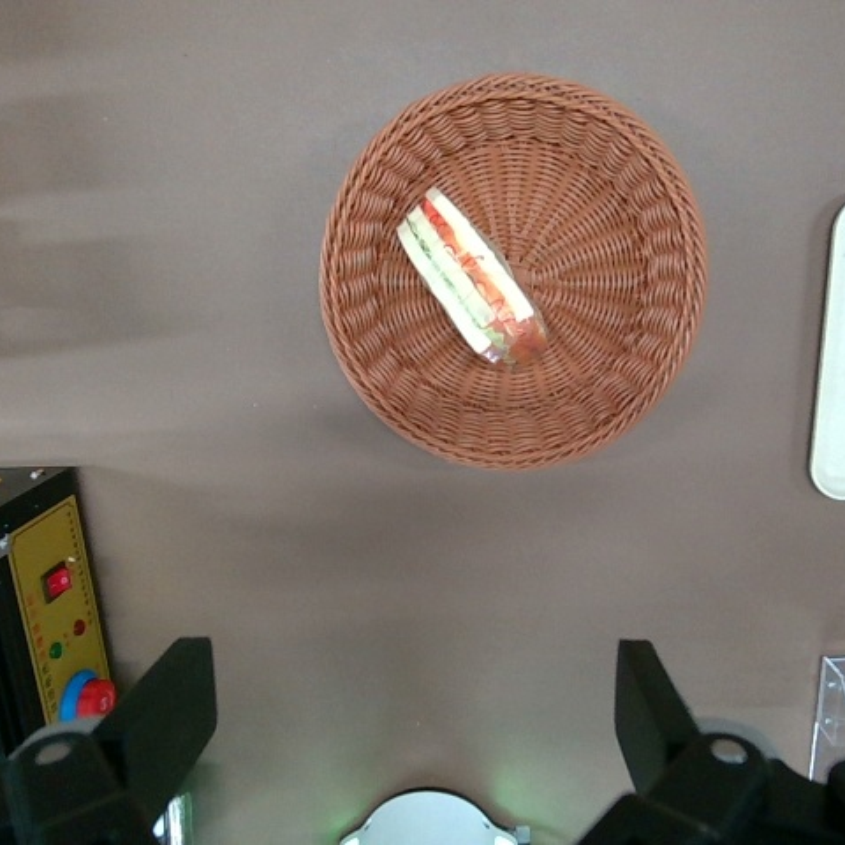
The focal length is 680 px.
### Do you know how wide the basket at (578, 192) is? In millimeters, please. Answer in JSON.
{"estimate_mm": 287}

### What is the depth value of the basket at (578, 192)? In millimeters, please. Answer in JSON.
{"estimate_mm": 538}

